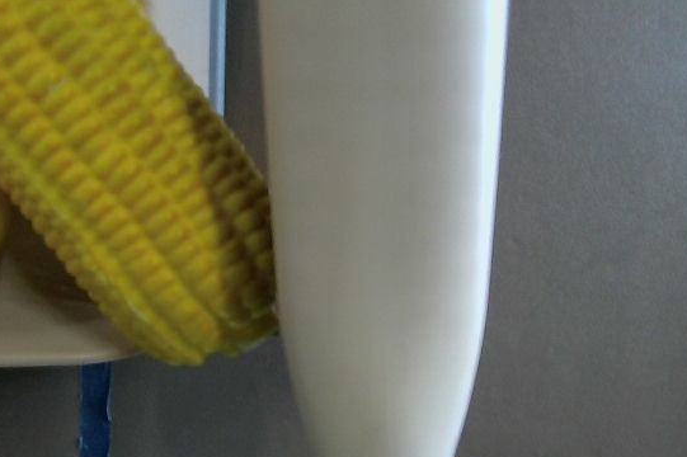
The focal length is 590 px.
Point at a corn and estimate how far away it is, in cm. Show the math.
Pixel: (102, 169)
Edges: (20, 210), (192, 80)
Span in pixels = sqrt((192 - 20)^2 + (210 - 80)^2) = 216 px
Actual span ≈ 4.2 cm
Distance = focal length * actual span / span in pixels = 590 * 4.2 / 216 = 11.5 cm
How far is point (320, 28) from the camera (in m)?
0.10
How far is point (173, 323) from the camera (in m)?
0.11
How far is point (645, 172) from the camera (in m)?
0.20
